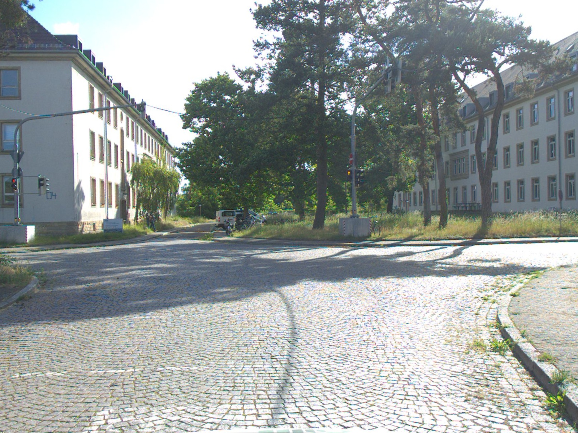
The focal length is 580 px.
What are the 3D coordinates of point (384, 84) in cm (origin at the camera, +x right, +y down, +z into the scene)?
(405, -534, 2473)

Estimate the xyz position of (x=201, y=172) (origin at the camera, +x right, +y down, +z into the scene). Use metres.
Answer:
(-7.34, -3.48, 48.46)

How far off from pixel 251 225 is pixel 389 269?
2747 cm

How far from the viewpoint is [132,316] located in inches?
339

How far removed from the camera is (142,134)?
2724 inches

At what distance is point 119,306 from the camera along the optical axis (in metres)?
9.75

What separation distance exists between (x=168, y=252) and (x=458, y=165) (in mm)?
61093

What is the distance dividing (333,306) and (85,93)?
3845 centimetres

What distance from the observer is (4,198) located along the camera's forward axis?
128ft

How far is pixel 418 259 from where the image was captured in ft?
60.1

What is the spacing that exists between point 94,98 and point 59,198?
979 cm

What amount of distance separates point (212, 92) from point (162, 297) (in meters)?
43.8

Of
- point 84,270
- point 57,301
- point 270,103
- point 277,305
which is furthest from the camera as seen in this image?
point 270,103

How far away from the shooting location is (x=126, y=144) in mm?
58493

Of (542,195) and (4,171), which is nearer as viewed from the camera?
(4,171)

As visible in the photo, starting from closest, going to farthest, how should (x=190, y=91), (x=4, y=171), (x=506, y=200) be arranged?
(x=4, y=171) < (x=190, y=91) < (x=506, y=200)

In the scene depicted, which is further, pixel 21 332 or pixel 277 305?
pixel 277 305

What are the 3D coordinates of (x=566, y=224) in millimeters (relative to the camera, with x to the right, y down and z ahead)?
(13869, 396, 29584)

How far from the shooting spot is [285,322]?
7.97m

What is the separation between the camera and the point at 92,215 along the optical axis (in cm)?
4422

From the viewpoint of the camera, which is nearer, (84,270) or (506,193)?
(84,270)

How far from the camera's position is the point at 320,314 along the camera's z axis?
340 inches

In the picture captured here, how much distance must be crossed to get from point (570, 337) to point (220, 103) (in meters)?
44.7
